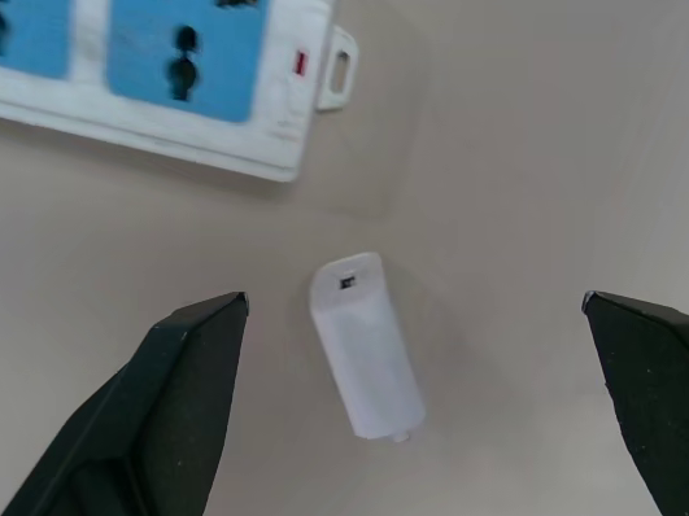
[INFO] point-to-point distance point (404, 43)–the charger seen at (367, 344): 9cm
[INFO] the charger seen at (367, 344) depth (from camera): 16cm
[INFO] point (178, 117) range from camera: 13cm
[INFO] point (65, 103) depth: 12cm
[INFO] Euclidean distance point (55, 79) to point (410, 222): 10cm
